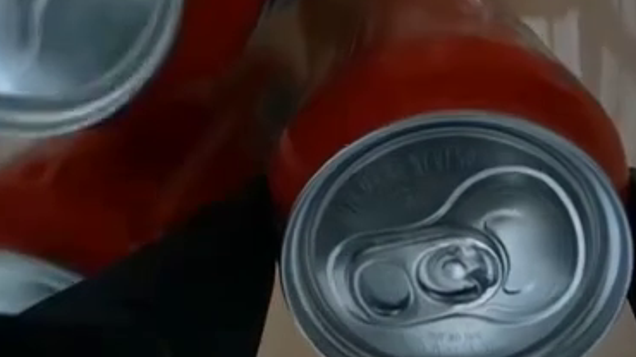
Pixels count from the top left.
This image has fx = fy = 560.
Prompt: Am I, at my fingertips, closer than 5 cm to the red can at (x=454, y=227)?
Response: Yes

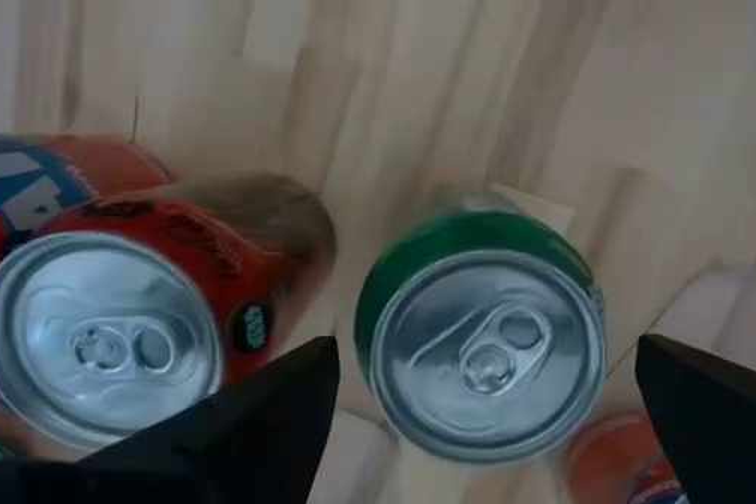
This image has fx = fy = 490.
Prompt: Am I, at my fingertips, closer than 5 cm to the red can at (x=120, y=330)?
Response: No

